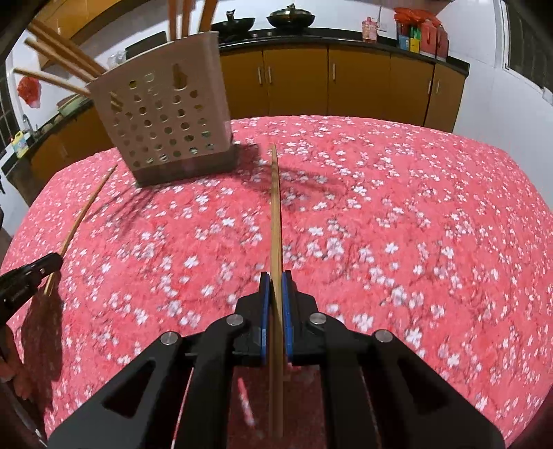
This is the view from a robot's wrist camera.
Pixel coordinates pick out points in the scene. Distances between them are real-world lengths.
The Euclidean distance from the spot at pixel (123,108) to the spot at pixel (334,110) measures 53 inches.
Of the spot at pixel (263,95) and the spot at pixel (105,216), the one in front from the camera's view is the spot at pixel (105,216).
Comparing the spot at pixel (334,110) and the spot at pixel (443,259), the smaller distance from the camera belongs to the spot at pixel (443,259).
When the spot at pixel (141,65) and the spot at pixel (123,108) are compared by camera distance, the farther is the spot at pixel (123,108).
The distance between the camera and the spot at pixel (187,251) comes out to 6 inches.
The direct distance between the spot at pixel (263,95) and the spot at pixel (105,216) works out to 48 inches.
